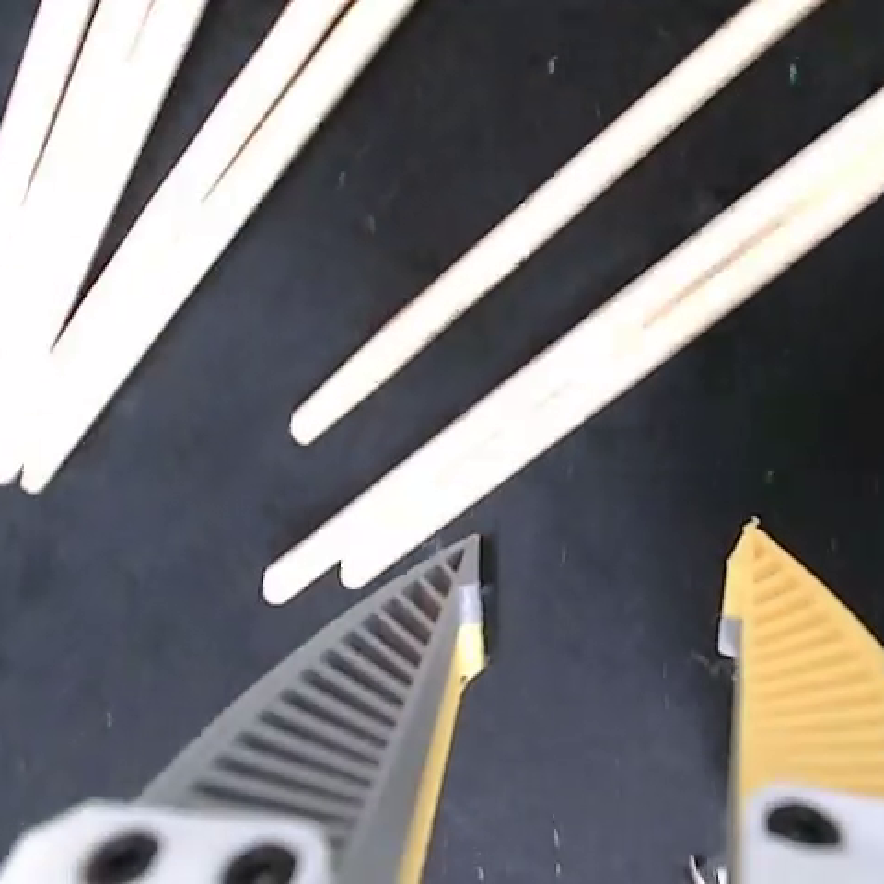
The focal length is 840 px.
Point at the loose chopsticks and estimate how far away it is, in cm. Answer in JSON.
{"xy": [704, 314], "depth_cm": 13.7}
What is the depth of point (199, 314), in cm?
14.0
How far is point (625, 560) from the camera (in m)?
0.157
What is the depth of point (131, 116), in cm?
12.7
